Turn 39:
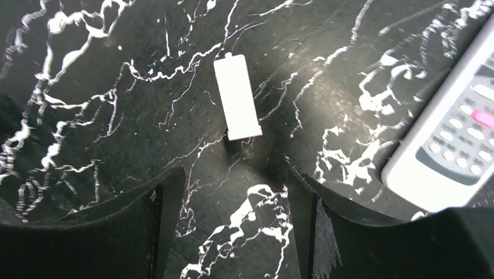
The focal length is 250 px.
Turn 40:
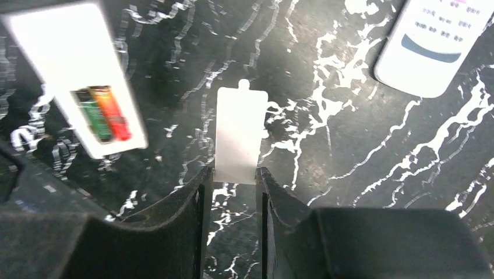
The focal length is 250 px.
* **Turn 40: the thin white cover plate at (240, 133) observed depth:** 0.129 m
